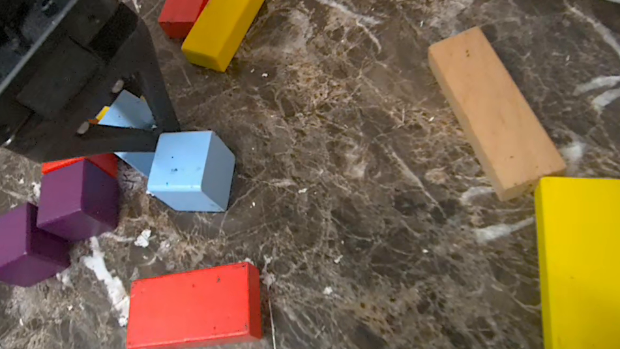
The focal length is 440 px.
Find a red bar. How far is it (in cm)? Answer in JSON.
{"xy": [190, 308], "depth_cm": 19.4}
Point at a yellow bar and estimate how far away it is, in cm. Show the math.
Location: (225, 20)
Edge pixels: (203, 8), (246, 32)
Size in pixels = √((246 − 203)² + (32 − 8)²) = 49 px
Real size ≈ 3.2 cm
Distance = focal length × real size / size in pixels = 440 × 3.2 / 49 = 28.7 cm
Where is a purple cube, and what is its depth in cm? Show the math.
Location: (25, 254)
Edge pixels: (3, 214), (37, 282)
Size in pixels = √((37 − 3)² + (282 − 214)²) = 76 px
Real size ≈ 3.9 cm
Distance = focal length × real size / size in pixels = 440 × 3.9 / 76 = 22.6 cm
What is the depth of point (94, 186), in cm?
23.6
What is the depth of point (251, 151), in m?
0.237
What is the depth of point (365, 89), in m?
0.231
